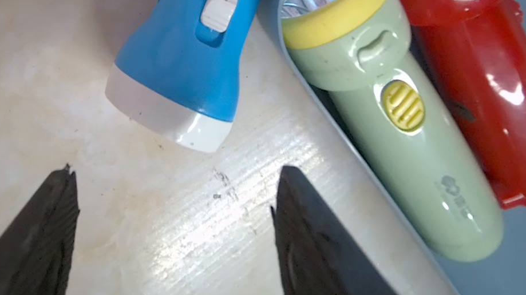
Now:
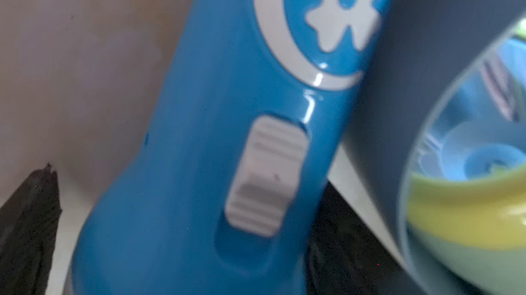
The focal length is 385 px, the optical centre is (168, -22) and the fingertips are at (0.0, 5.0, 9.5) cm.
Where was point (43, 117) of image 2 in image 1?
[92, 4]
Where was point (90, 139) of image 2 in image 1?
[117, 21]
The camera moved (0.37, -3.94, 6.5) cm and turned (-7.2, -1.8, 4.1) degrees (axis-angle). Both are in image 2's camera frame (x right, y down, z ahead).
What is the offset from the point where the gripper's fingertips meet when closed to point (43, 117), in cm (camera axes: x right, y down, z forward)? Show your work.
Match in image 1: (92, 4)
Lens distortion: small
Corrected for the turn = (92, 4) rotated by (7.2, 1.8, -4.1) degrees = (105, -40)
Shift in y = -40 - 117 = -157 px
Pixels from centre = -40 - (-22) = -18 px
Depth = (focal length × move down - pixels from centre × move ahead) / shift = (385 × (-3.94) - (-18) × 6.5) / (-157) = (-1516.9 - (-117)) / (-157) = -1399.9 / (-157) = 8.9 cm
Right of the camera ≈ -2.9 cm
Down from the camera ≈ 3.0 cm
Offset = (right, down, depth) - fingertips = (-2.9, 3.0, 8.9) - (0.0, 5.0, 9.5) = (-2.9, -2.0, -0.6) cm
If I closed now, would that point be between the fingertips? no
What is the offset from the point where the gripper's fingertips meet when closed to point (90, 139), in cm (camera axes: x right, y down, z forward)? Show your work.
Match in image 1: (117, 21)
Lens distortion: small
Corrected for the turn = (117, 21) rotated by (7.2, 1.8, -4.1) degrees = (131, -25)
Shift in y = -25 - 139 = -164 px
Pixels from centre = -25 - (-22) = -3 px
Depth = (focal length × move down - pixels from centre × move ahead) / shift = (385 × (-3.94) - (-3) × 6.5) / (-164) = (-1516.9 - (-19.5)) / (-164) = -1497.4 / (-164) = 9.1 cm
Right of the camera ≈ -1.9 cm
Down from the camera ≈ 3.6 cm
Offset = (right, down, depth) - fingertips = (-1.9, 3.6, 9.1) - (0.0, 5.0, 9.5) = (-1.9, -1.4, -0.4) cm
If I closed now, would that point be between the fingertips? maybe
